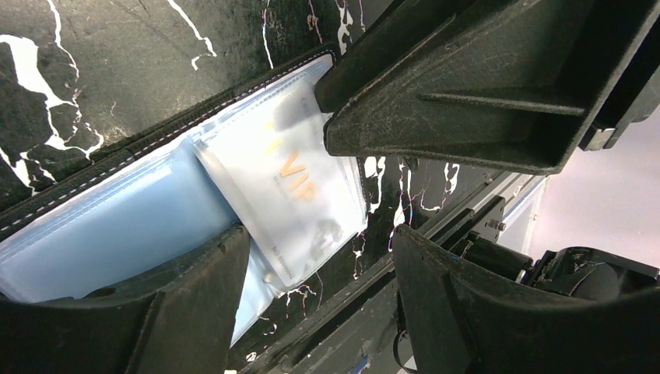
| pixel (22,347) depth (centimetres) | 4.3 |
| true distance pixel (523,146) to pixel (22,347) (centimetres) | 13.9 |
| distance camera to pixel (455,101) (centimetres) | 10.6 |
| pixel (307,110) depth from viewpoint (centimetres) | 14.9 |
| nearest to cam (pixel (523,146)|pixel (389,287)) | pixel (523,146) |
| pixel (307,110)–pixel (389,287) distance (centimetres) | 18.8 |
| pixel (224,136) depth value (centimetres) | 12.5 |
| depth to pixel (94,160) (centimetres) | 10.5 |
